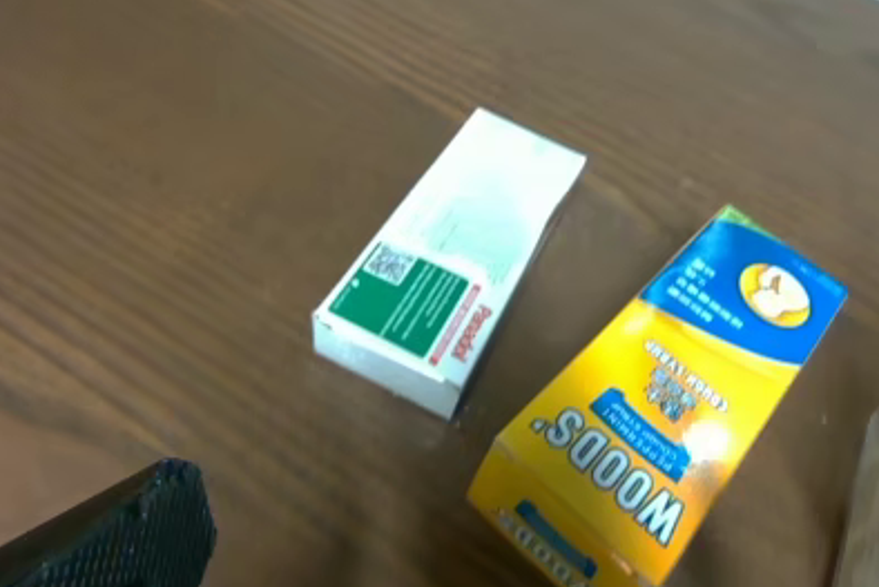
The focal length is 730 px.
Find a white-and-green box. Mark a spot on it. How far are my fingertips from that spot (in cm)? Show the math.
Where the fingertips would meet: pixel (530, 494), depth ≈ 9.5 cm
White-and-green box: pixel (409, 313), depth ≈ 23.1 cm
Forward = object depth − fingertip depth = 23.1 − 9.5 = 13.6 cm
Right of the fingertips ≈ -4.0 cm
Down from the fingertips ≈ -1.0 cm
Straight-line distance = √(forward² + right² + down²) = √(13.6² + (-4.0)² + (-1.0)²) = 14.2 cm
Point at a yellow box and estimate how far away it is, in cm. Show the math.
Location: (612, 460)
Edges: (596, 337), (733, 468)
Span in pixels = √((733 − 596)² + (468 − 337)²) = 190 px
True span ≈ 5.4 cm
Depth = focal length × true span ÷ span in pixels = 730 × 5.4 ÷ 190 = 20.7 cm
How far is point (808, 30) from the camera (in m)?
0.480
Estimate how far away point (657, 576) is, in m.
0.181
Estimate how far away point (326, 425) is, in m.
0.226
